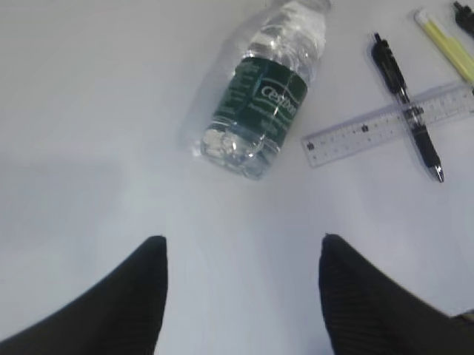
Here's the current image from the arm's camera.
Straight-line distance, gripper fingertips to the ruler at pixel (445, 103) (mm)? Approximately 294 mm
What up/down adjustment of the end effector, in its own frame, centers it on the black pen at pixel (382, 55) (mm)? Up: 46 mm
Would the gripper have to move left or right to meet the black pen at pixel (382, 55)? Right
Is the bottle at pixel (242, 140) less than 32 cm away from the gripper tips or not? Yes
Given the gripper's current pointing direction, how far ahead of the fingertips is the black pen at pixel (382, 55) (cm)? Approximately 24 cm
